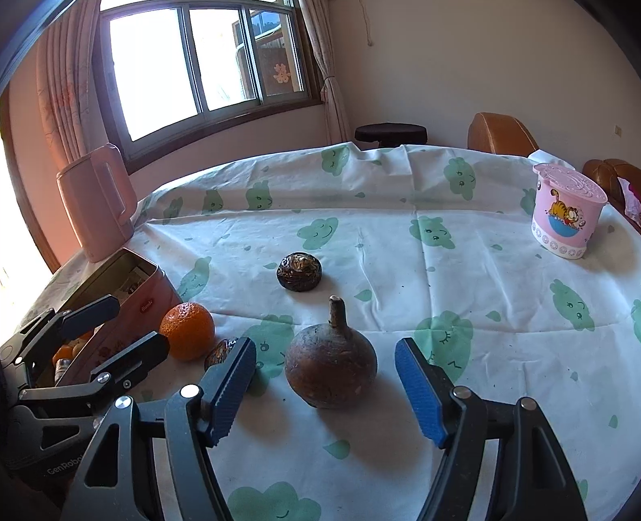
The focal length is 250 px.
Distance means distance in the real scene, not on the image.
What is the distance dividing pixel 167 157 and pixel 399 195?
4.109ft

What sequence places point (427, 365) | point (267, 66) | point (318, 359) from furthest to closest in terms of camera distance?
point (267, 66) > point (318, 359) > point (427, 365)

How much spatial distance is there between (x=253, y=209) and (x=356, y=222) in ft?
0.54

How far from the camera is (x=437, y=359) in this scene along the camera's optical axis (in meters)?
0.13

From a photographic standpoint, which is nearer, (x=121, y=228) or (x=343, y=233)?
(x=343, y=233)

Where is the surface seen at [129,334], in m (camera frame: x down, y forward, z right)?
(0.061, 0.163, -0.167)

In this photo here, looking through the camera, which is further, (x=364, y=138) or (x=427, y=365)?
(x=364, y=138)

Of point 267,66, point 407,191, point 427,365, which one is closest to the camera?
point 427,365

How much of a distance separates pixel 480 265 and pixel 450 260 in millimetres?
30

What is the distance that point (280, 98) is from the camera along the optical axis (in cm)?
168.4

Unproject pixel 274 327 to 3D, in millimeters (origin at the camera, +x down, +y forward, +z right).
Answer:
(50, 180, -35)

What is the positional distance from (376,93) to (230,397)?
2.53 metres

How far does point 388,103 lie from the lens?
1941 millimetres

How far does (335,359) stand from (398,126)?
7.031 ft

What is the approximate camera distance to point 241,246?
280 mm

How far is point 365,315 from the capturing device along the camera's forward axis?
0.575 feet

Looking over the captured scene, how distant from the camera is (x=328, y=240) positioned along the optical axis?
262 mm

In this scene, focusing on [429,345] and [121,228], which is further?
[121,228]

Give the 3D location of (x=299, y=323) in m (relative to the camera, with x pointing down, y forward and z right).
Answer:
(0.046, 0.180, -0.016)

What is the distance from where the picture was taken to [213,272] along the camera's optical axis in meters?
0.25

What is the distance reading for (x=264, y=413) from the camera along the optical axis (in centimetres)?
12.6

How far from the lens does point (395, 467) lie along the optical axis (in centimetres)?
8.9

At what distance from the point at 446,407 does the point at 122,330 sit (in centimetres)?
23.1
